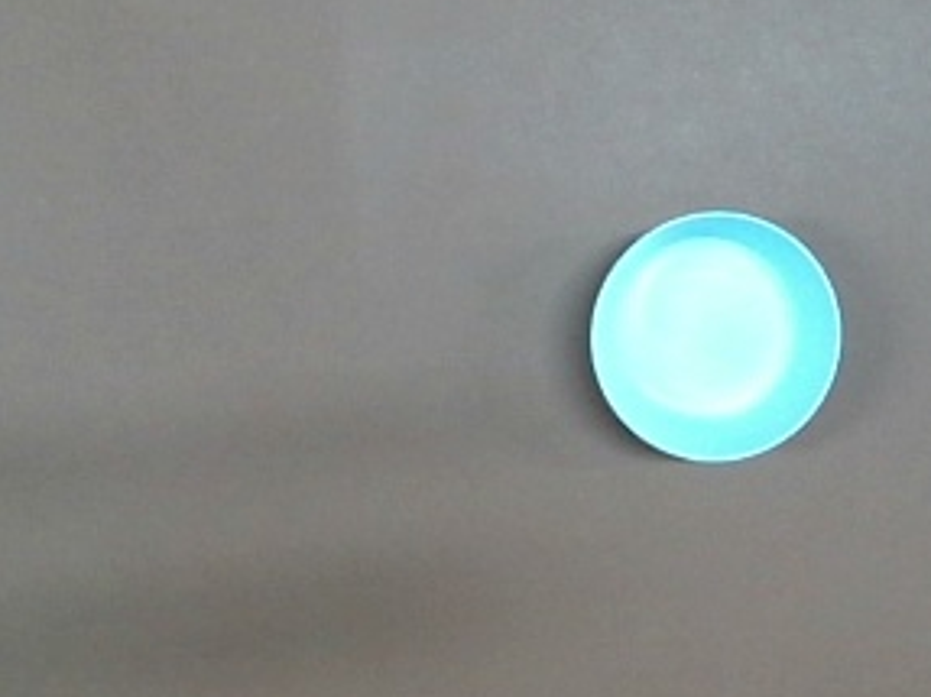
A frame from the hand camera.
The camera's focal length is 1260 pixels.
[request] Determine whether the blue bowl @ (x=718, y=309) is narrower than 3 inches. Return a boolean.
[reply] False
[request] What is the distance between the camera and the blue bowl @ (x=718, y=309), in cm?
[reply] 63.7 centimetres, roughly.
